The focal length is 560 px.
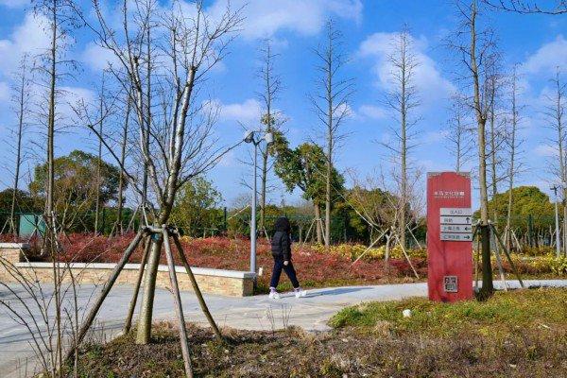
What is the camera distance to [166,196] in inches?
212

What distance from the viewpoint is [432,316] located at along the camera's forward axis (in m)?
7.39

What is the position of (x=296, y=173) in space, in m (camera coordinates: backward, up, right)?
(-28.73, 0.80, 0.65)

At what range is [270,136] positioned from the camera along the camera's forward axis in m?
12.8

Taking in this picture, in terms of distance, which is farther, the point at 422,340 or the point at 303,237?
the point at 303,237

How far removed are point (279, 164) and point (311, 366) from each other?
79.6 ft

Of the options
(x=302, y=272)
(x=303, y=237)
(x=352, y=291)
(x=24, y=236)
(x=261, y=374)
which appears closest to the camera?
(x=261, y=374)

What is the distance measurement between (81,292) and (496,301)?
26.7 ft

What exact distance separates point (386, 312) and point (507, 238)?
17.0 meters

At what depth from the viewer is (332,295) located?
11.1m

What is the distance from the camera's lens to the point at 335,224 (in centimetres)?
2745

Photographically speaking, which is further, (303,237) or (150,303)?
(303,237)

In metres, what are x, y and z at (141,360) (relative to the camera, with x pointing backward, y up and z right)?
(-4.74, -1.45, -1.20)

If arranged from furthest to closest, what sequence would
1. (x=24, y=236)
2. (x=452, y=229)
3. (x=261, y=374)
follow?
(x=24, y=236) > (x=452, y=229) > (x=261, y=374)

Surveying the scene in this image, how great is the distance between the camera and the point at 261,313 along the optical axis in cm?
877

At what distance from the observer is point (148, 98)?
5883 millimetres

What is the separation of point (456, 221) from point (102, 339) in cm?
581

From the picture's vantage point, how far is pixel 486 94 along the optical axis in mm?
15602

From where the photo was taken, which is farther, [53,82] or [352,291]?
[53,82]

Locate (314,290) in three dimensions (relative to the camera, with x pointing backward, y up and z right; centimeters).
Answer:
(-1177, -213, 64)

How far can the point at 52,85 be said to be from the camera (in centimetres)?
1423

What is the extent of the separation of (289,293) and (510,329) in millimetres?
5805

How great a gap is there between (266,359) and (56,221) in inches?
84.7
